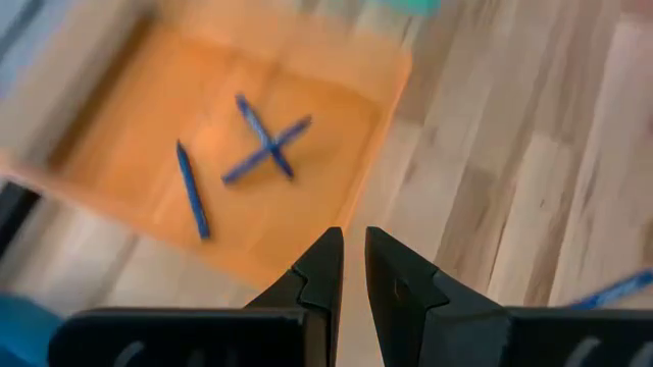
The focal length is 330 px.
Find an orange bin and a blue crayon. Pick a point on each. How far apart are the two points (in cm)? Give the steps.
Orange bin: at (214, 50), depth ≈ 30.9 cm
Blue crayon: at (185, 163), depth ≈ 27.8 cm
Gap in the image plane ≈ 11.0 cm
Depth gap = 30.9 − 27.8 = 3.1 cm
Straight-line distance = √(gap in the image plane² + depth gap²) = √(11.0² + 3.1²) = 11.4 cm
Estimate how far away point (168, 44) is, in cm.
31.2
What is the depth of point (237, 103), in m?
0.29
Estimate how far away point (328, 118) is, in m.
0.29
